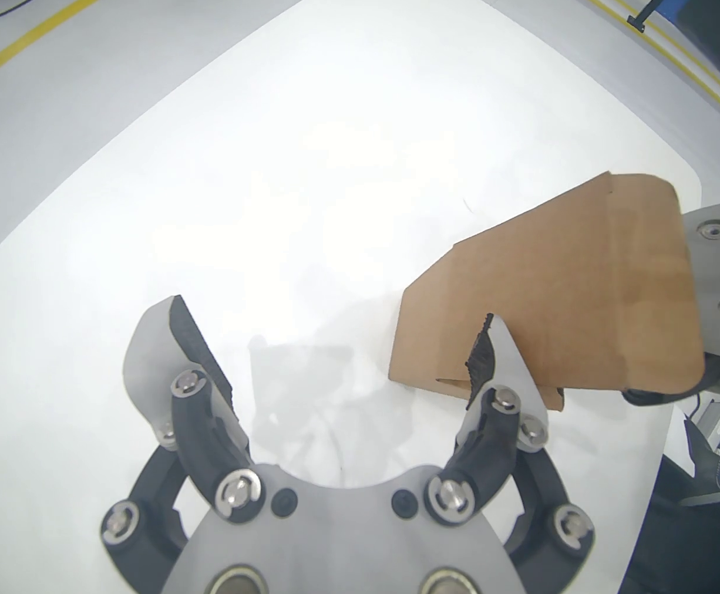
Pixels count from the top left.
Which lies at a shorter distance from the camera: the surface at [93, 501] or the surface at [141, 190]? The surface at [93, 501].
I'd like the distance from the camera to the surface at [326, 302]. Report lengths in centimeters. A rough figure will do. 23 cm.
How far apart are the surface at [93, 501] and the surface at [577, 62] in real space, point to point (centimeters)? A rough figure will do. 247 cm.
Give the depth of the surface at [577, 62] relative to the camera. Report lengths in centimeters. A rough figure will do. 154 cm.
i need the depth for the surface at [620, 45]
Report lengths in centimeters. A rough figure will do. 171 cm.
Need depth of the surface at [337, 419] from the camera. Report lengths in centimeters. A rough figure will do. 21 cm.
